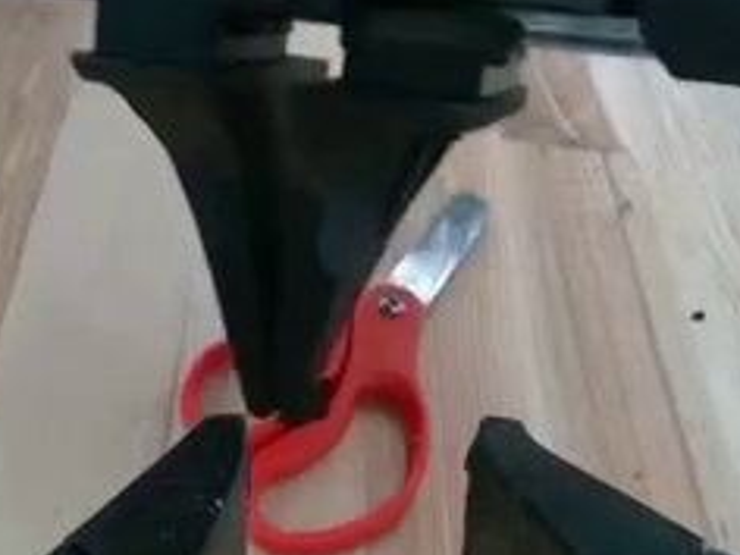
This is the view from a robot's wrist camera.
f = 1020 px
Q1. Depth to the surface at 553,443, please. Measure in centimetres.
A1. 24.2 centimetres.

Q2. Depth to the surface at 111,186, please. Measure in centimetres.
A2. 27.6 centimetres.

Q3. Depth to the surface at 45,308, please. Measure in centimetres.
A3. 24.2 centimetres.

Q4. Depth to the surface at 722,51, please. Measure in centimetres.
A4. 15.0 centimetres.

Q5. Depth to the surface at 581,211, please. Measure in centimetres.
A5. 30.2 centimetres.

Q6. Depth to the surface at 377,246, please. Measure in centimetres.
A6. 19.5 centimetres.

